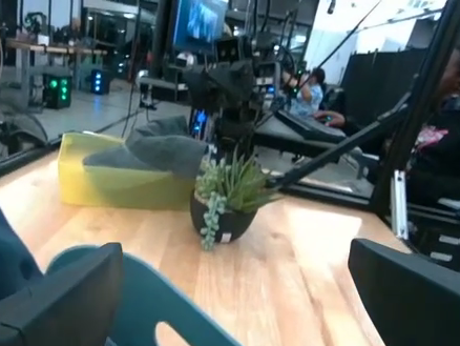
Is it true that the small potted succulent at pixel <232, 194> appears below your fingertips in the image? No.
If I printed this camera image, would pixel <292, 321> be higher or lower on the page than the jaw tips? Pixel <292, 321> is lower in the camera image.
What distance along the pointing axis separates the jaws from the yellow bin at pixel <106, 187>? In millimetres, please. That'd be 393 millimetres.
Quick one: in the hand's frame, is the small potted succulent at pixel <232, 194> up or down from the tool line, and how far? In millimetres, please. You'd move 103 millimetres down.
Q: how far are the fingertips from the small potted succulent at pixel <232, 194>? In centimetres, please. The gap is 35.1 centimetres.
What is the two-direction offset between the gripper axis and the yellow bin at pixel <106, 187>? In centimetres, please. Go 15.6 centimetres to the left and 11.4 centimetres down.
